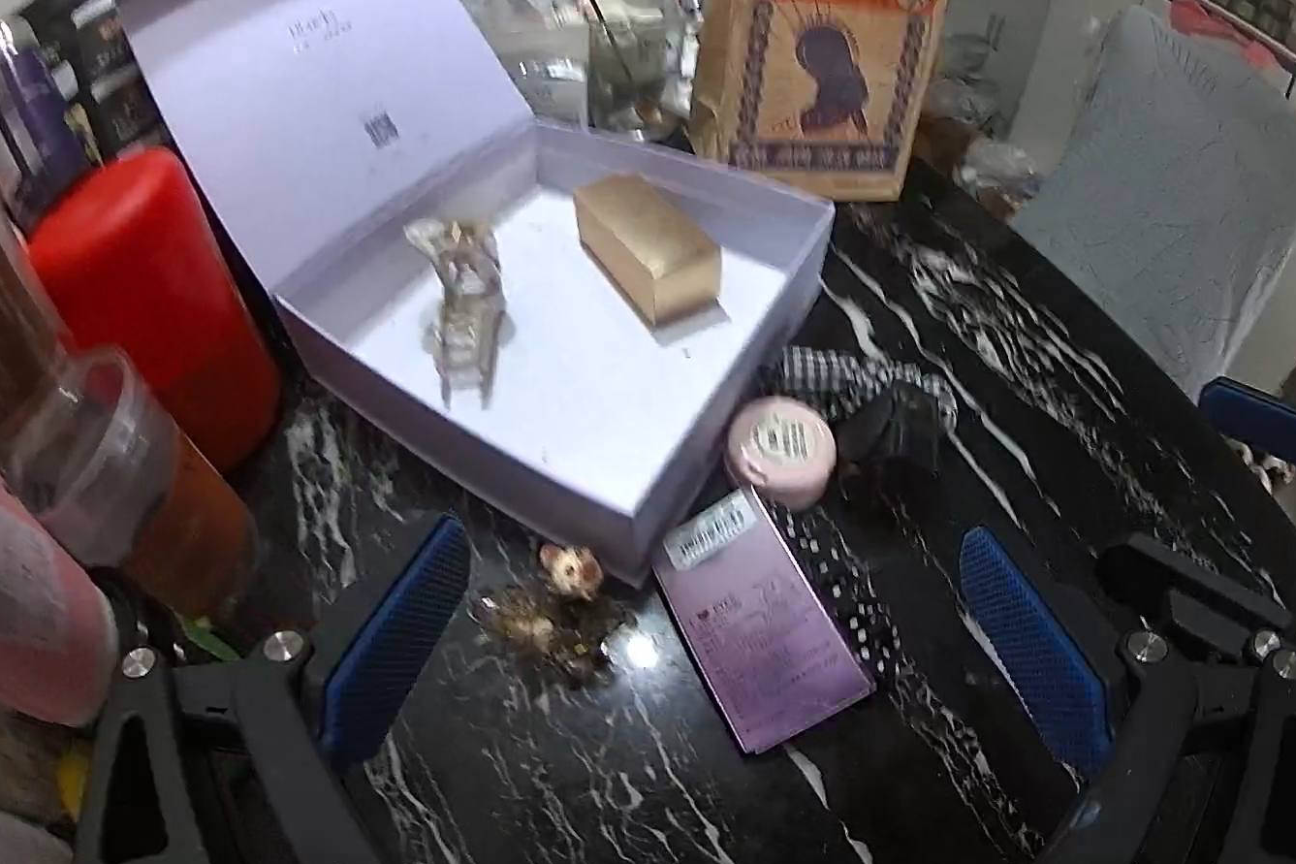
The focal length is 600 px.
So how far away from us is the gold bar-shaped box at pixel (x=646, y=248) in this picture?
About 31.6 centimetres
To pick up the gold bar-shaped box at pixel (x=646, y=248), how wide is it across?
About 5.8 centimetres
